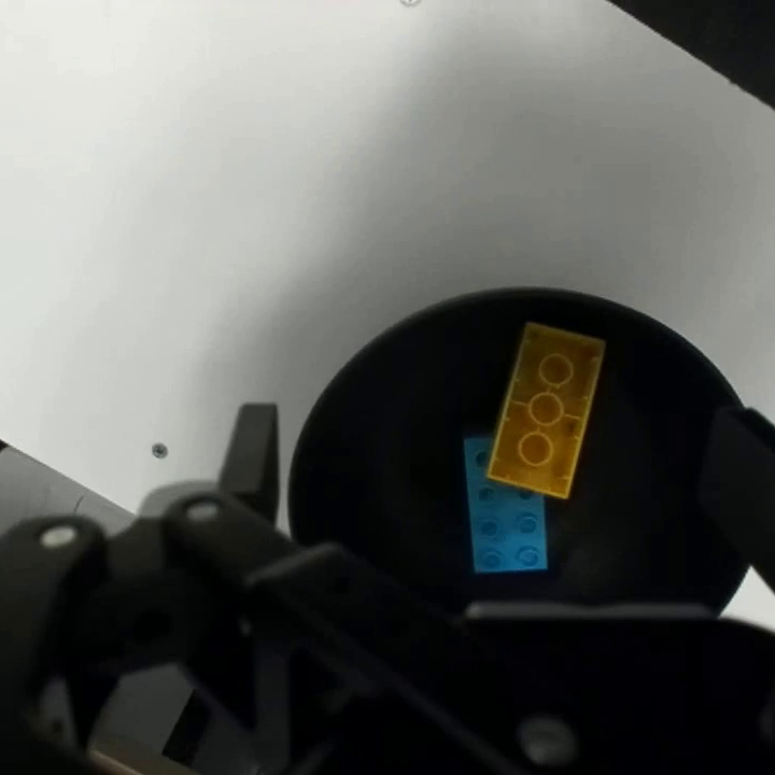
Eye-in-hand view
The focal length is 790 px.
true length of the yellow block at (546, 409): 62 mm.
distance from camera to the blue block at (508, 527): 340 mm.
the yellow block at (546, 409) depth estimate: 296 mm.
